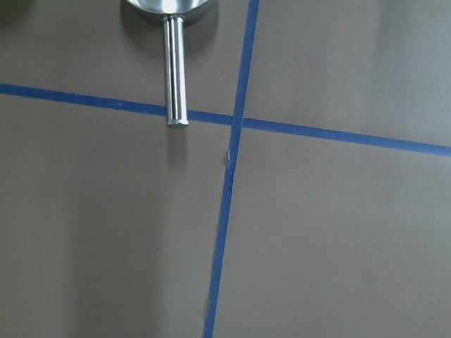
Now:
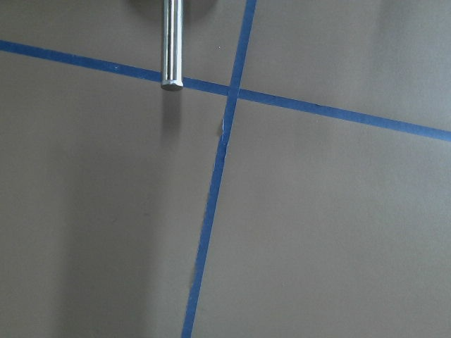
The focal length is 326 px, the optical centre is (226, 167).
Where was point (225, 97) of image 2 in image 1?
[230, 127]
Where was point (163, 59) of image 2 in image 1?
[168, 98]
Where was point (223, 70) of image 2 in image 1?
[225, 100]
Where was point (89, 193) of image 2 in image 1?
[99, 230]
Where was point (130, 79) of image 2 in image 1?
[133, 115]
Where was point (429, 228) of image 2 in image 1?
[439, 244]
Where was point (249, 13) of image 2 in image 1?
[249, 42]
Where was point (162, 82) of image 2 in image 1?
[167, 120]
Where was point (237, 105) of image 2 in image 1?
[241, 134]
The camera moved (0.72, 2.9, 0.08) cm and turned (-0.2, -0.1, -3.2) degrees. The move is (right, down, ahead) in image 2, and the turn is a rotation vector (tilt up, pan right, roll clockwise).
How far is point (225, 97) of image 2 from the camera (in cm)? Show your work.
In image 1: (230, 127)
Lens distortion: small
Without the rotation = (230, 127) rotated by (0.2, 0.1, 3.2) degrees = (233, 126)
Shift in y = 126 - 97 = 29 px
Pixels from centre = 126 - 167 = -41 px
Depth = (focal length * move down - pixels from centre * move ahead) / shift = (326 * 2.9 - (-41) * 0.08) / 29 = (945.4 - (-3.28)) / 29 = 948.68 / 29 = 32.7 cm
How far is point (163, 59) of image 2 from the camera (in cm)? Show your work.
In image 1: (168, 98)
Lens distortion: small
Without the rotation = (168, 98) rotated by (0.2, 0.1, 3.2) degrees = (173, 94)
Shift in y = 94 - 59 = 35 px
Pixels from centre = 94 - 167 = -73 px
Depth = (focal length * move down - pixels from centre * move ahead) / shift = (326 * 2.9 - (-73) * 0.08) / 35 = (945.4 - (-5.84)) / 35 = 951.24 / 35 = 27.2 cm
